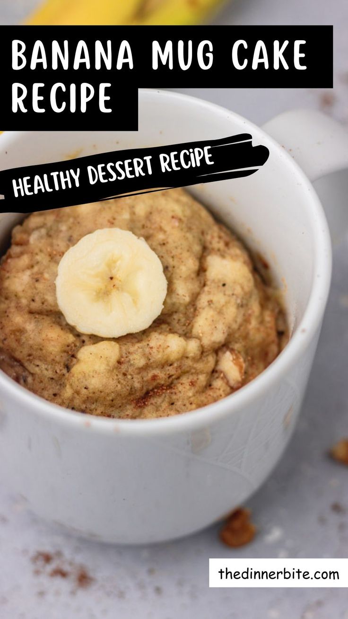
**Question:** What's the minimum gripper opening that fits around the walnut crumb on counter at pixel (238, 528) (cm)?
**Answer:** 1.0 cm

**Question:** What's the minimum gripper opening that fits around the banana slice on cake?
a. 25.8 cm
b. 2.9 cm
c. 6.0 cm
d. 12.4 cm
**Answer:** b

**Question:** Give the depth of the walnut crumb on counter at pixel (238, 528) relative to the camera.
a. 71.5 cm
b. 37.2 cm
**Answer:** b

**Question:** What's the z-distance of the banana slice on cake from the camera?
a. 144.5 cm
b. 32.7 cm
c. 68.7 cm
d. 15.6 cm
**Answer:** b

